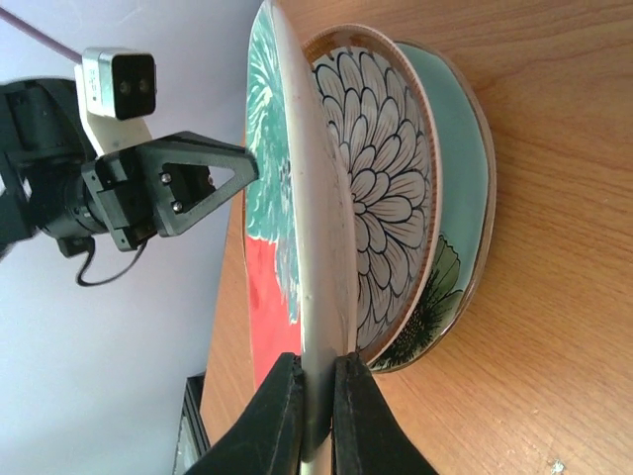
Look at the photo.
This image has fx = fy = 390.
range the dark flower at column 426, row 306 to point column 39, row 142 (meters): 0.311
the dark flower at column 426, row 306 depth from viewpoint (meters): 0.196
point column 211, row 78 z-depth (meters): 0.491
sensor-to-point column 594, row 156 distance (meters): 0.147
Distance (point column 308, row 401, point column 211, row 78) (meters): 0.494
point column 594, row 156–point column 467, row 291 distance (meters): 0.072
